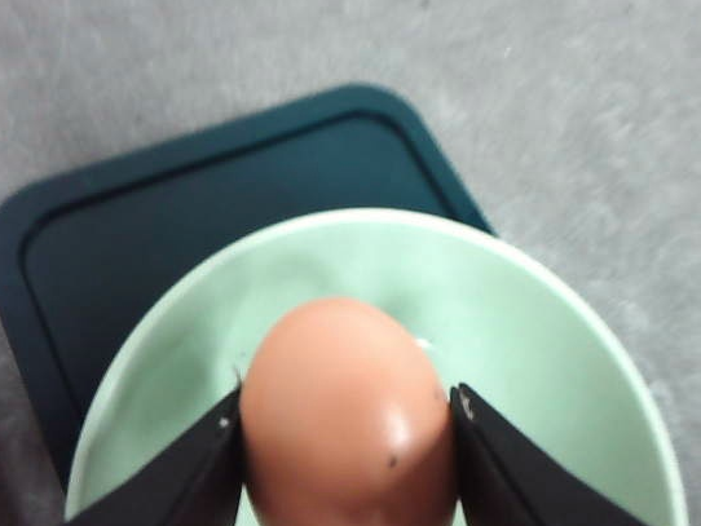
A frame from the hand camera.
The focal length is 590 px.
What's the z-distance of pixel (595, 166) from the camera, in meters?

The photo places pixel (595, 166) at a depth of 0.258 m.

I'd like the distance from the camera to pixel (73, 410). Give it in meters.

From where the picture was taken, pixel (73, 410) is about 0.177 m away.

Of the two, pixel (442, 420) and pixel (505, 26), which is closest to the camera?

For pixel (442, 420) versus pixel (505, 26), closer to the camera is pixel (442, 420).

Any idea how far pixel (73, 410) is from pixel (442, 420), in meters?

Going straight from pixel (73, 410) to pixel (442, 420) covers 0.124 m.

Please tell me the depth of pixel (595, 238) as seen from the camera. Give it in meters.

Pixel (595, 238) appears at a camera distance of 0.243 m.

Compare the depth of pixel (439, 518) and pixel (468, 270). Which is farther?

Out of pixel (439, 518) and pixel (468, 270), the one further from the camera is pixel (468, 270).

How far off is pixel (439, 518) from pixel (505, 26), in meters?

In the real scene, pixel (505, 26) and pixel (439, 518) are separated by 0.246 m, point to point.

